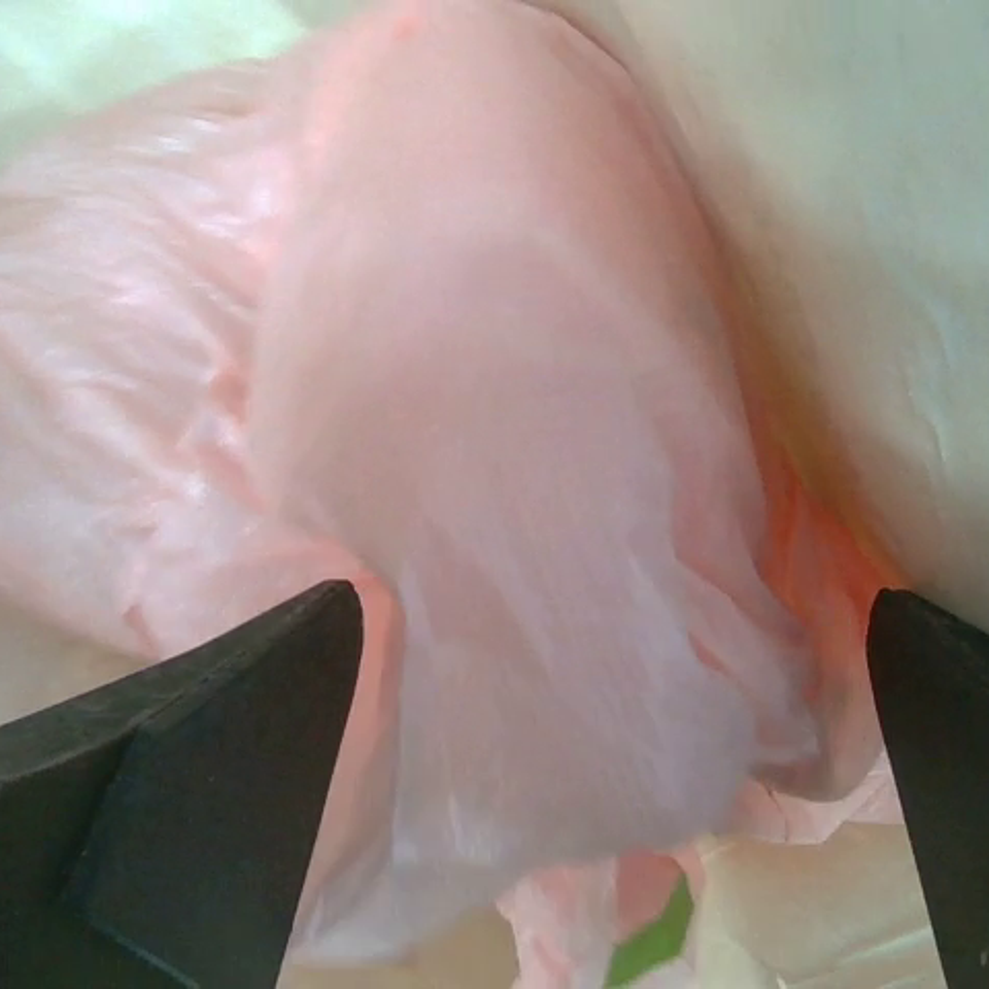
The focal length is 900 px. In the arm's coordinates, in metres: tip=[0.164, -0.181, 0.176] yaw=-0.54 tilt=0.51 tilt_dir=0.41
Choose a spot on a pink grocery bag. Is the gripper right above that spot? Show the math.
Pink grocery bag: pixel (444, 454)
Where the gripper would land: (611, 602)
Error right in the image ≈ -0.024 m
Error up in the image ≈ 0.024 m
Image right, in the arm's axes = (cos(yaw), sin(yaw)) = (cos(-0.54), sin(-0.54)) = (0.858, -0.514)
Image up, in the arm's axes = (-sin(yaw), cos(yaw)) = (0.514, 0.858)
Move = error right × image right + error up × image up = -0.024 × (0.858, -0.514) + 0.024 × (0.514, 0.858) = (-0.008, 0.033) m
New position = tip + move = (0.164, -0.181) + (-0.008, 0.033) = (0.156, -0.148) m
Distance to move = √((-0.008)² + 0.033²) = 0.034 m
Lined up (within 0.02 m)? 0.034 ≥ 0.02, so no
